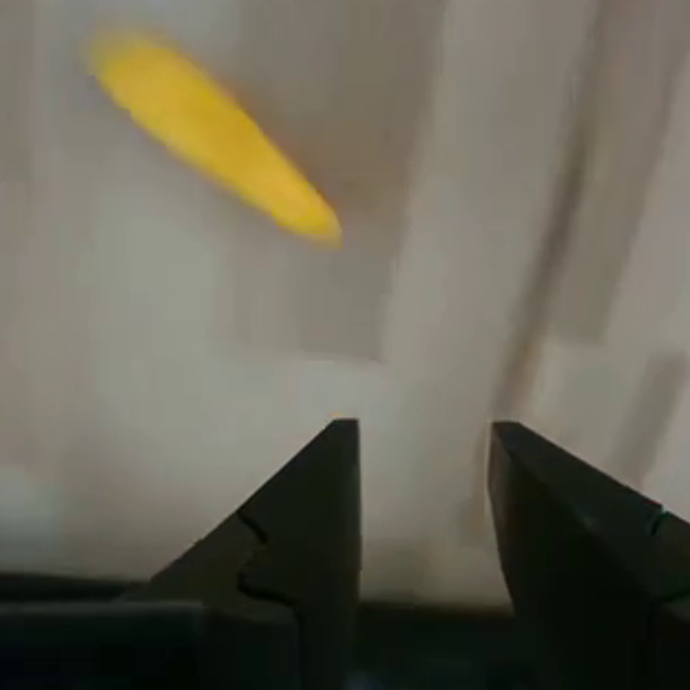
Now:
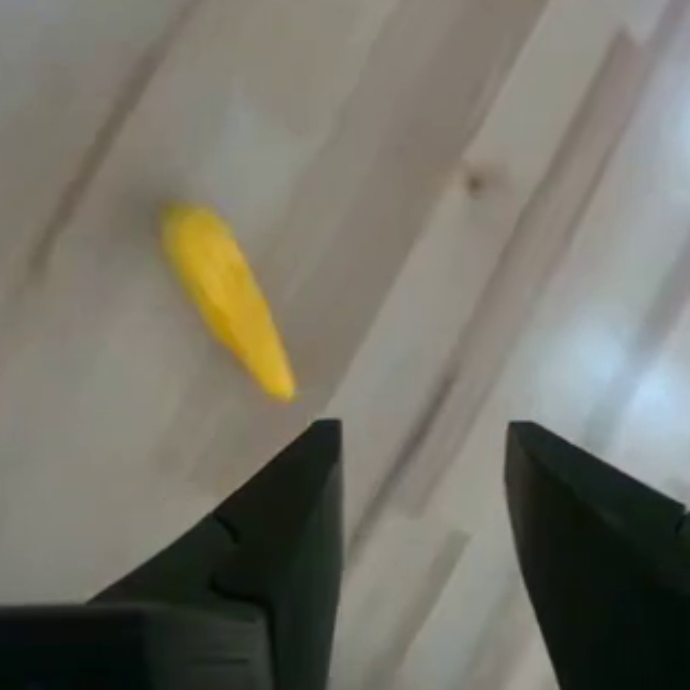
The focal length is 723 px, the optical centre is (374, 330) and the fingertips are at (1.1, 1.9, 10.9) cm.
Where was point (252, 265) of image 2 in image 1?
[227, 87]
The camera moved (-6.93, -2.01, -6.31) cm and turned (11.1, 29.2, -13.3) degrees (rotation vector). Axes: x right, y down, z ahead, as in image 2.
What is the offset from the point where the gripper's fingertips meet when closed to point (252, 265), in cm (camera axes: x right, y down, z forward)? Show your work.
In image 1: (227, 87)
Lens distortion: small
Without the rotation = (227, 87) rotated by (-11.1, -29.2, 13.3) degrees = (-155, 115)
Disparity in x = -155 - 252 = -407 px
Pixels from centre = -155 - 374 = -529 px
Depth = (focal length · move right - pixels from centre · move ahead) / disparity = (723 · (-6.93) - (-529) · (-6.31)) / (-407) = (-5010.39 - 3337.99) / (-407) = -8348.38 / (-407) = 20.5 cm
Right of the camera = (x - centre x) · depth / focal length = (252 - 374) · 20.5 / 723 = -3.5 cm
Down from the camera = (y - centre y) · depth / focal length = (265 - 330) · 20.5 / 723 = -1.8 cm
From the fingertips = (right, down, depth) - fingertips = (-3.5, -1.8, 20.5) - (1.1, 1.9, 10.9) = (-4.6, -3.7, 9.6) cm
Would closing now pinch that exact spot? no
